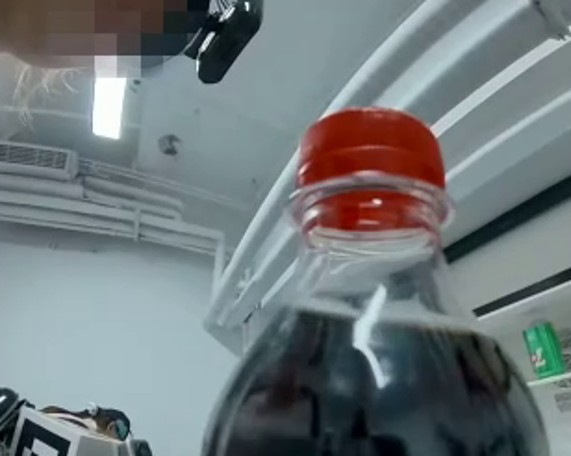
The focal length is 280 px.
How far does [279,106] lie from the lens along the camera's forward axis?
2.402 metres

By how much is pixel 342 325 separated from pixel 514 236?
53.82 inches

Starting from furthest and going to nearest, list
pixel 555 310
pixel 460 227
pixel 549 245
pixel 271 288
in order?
pixel 271 288 → pixel 460 227 → pixel 549 245 → pixel 555 310

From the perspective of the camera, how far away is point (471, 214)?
1.069 m

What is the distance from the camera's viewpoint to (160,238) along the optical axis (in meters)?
2.752

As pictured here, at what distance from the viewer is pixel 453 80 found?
83.2cm

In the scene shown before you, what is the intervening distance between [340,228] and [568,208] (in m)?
1.325

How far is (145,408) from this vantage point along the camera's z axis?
1973mm

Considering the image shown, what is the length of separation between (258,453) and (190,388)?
103.56 inches

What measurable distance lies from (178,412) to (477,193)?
2575 millimetres

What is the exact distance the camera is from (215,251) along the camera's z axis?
9.406 ft

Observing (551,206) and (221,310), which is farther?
(221,310)

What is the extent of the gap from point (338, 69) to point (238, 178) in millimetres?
1437

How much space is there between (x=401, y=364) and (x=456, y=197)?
46.04 inches

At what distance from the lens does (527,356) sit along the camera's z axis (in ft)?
1.457

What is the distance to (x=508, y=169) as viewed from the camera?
835 millimetres

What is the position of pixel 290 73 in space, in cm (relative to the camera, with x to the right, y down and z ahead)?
(-2.2, -116.1, 216.6)

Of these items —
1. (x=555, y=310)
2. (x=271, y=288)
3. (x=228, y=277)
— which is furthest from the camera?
(x=271, y=288)

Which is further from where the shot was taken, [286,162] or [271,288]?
[286,162]

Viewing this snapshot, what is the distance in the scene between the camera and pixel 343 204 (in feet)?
0.331

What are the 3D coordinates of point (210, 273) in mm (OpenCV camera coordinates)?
(-783, 441, 3018)

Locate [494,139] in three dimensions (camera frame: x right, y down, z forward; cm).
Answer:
(78.7, -41.4, 94.2)
